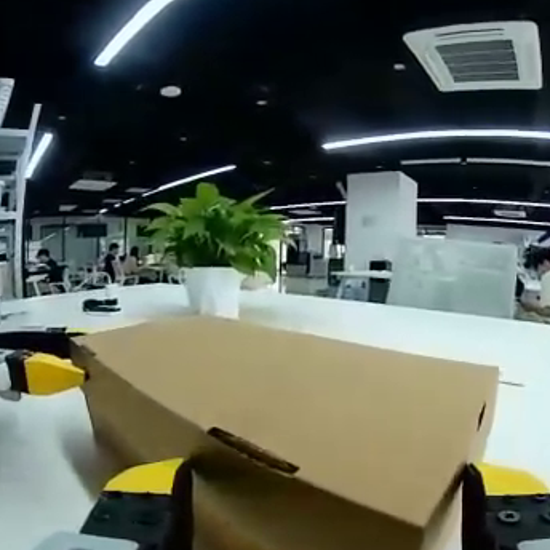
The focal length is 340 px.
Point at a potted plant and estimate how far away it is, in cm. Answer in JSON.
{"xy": [218, 237], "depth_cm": 74.4}
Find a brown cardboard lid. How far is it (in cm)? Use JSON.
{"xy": [374, 424], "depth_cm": 11.7}
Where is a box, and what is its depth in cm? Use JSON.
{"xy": [328, 493], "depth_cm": 8.1}
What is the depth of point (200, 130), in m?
3.720
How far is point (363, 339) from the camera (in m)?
0.656
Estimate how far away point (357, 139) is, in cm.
395.8
